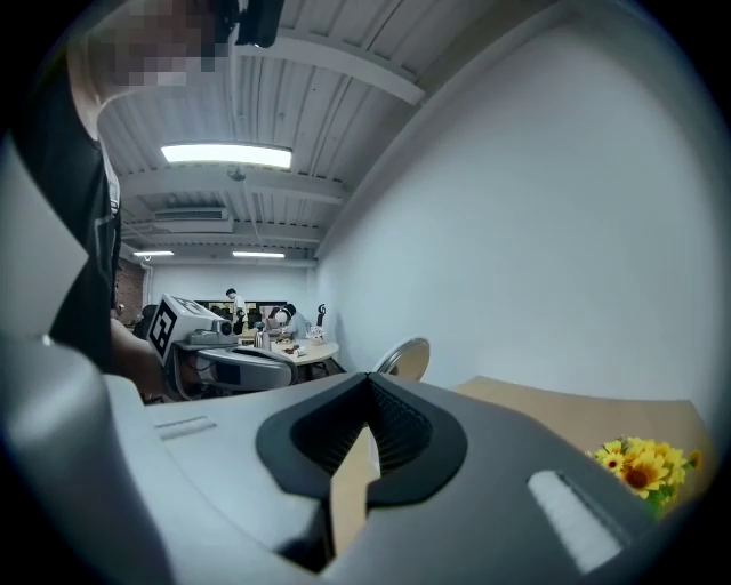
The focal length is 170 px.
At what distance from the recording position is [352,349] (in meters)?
2.507

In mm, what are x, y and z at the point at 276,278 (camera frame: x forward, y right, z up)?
(4827, -2692, 352)

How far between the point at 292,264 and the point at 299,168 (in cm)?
317.4

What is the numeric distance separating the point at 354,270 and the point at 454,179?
5.545ft

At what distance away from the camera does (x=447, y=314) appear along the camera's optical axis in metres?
1.046

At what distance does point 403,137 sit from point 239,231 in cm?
373.5

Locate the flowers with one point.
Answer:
(642, 465)

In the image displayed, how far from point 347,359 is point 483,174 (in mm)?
2778

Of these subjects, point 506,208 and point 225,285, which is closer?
point 506,208

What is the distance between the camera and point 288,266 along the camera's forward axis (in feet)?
16.318

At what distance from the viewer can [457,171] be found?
2.867 ft

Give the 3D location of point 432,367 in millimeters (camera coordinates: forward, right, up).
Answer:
(1149, 477, -564)

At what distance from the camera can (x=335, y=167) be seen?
203.8cm

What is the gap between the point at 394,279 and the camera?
1554mm

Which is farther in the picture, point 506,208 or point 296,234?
point 296,234

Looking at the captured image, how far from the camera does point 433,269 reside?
1.145m

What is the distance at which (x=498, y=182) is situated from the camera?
0.654 m

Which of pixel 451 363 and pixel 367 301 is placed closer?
pixel 451 363

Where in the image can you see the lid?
(407, 358)
